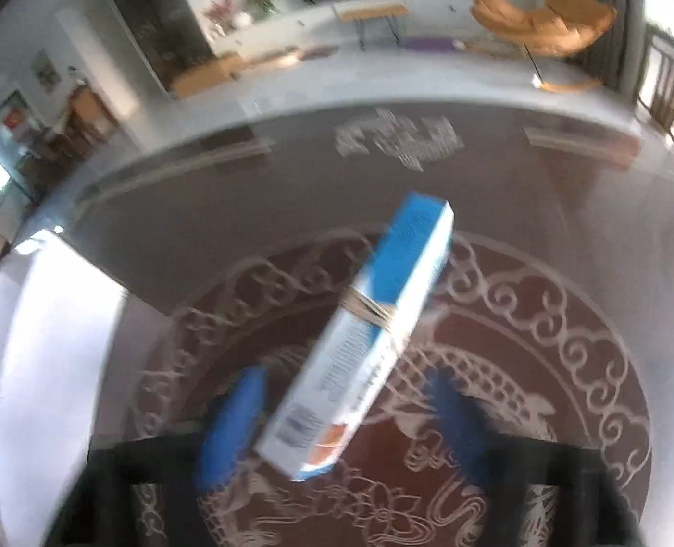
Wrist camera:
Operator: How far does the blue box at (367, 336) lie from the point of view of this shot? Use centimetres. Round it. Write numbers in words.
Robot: Eleven centimetres.
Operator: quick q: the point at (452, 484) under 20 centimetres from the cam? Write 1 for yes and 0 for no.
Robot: 1
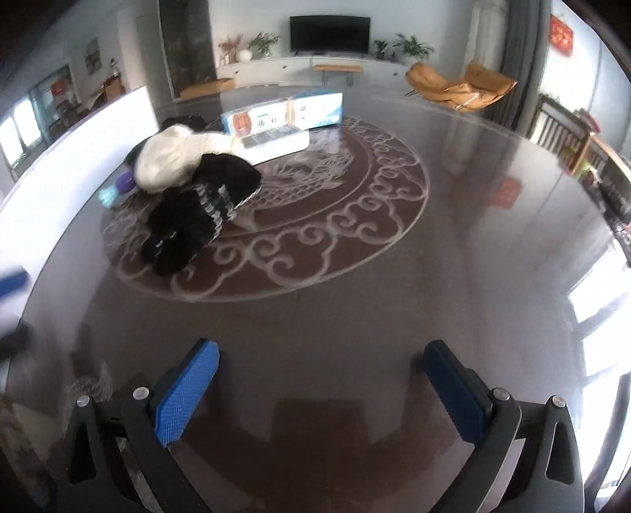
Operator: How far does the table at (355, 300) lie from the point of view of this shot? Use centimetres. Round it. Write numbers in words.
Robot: Thirteen centimetres.
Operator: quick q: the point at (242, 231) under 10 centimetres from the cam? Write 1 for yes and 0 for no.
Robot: 0
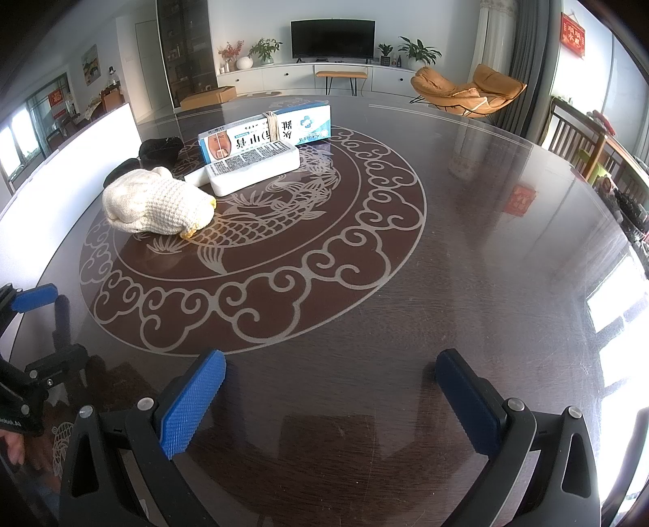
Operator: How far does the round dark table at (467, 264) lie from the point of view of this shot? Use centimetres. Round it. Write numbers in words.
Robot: Sixteen centimetres.
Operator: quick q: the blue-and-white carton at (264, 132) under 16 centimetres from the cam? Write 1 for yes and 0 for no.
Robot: 0
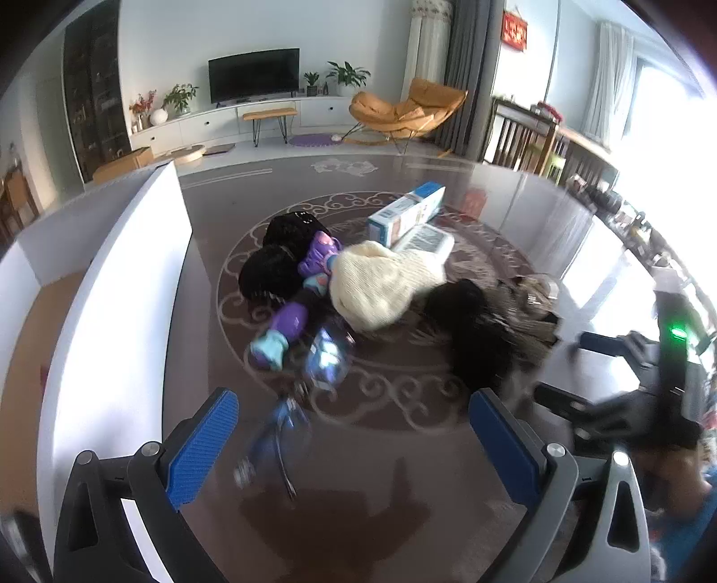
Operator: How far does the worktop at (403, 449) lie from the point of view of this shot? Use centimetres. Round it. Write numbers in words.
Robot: Eighteen centimetres.
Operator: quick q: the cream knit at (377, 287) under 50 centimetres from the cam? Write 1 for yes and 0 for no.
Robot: 1
